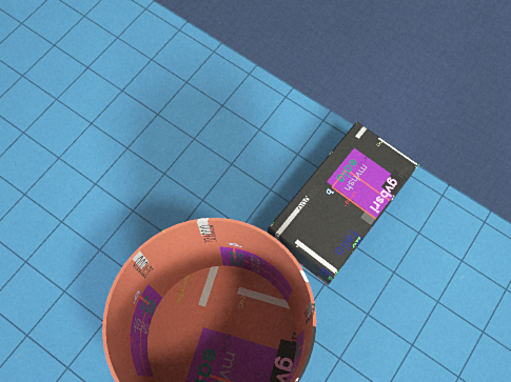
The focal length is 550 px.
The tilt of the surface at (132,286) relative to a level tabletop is 90 degrees.
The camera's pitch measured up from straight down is 20 degrees.
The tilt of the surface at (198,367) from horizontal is 0 degrees.
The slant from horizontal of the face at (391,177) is 0 degrees.
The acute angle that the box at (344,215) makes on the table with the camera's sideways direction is 51 degrees.
